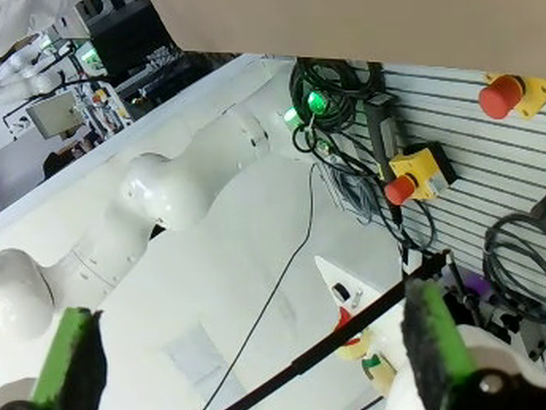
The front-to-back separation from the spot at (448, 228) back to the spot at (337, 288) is 0.37 m.
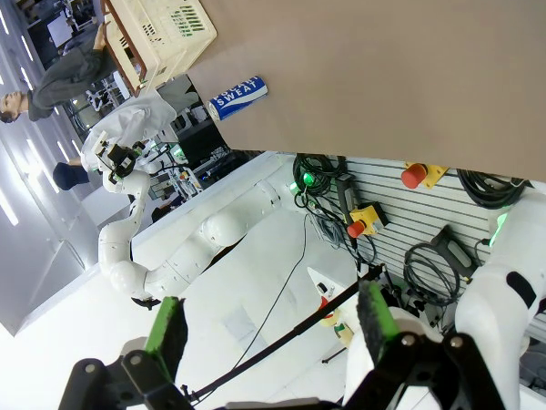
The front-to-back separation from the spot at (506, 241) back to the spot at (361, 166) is 0.43 m.
